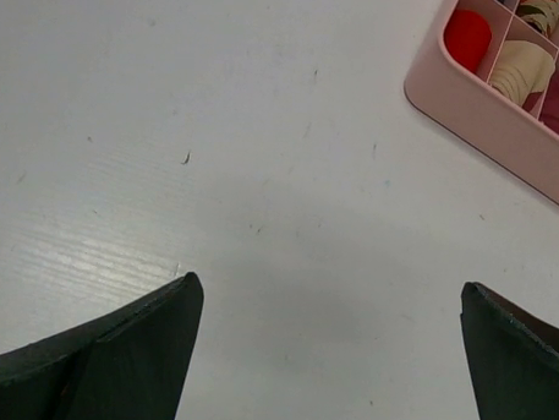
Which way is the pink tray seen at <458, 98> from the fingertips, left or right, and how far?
right 0.100 m
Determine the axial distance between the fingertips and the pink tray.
0.298 m
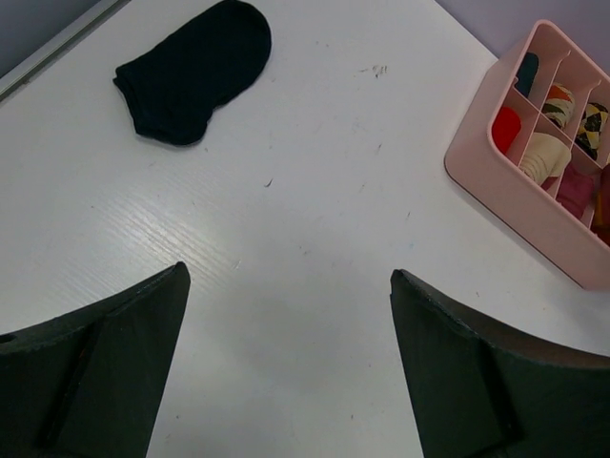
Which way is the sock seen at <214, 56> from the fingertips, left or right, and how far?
left 0.089 m
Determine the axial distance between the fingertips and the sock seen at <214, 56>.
0.296 m
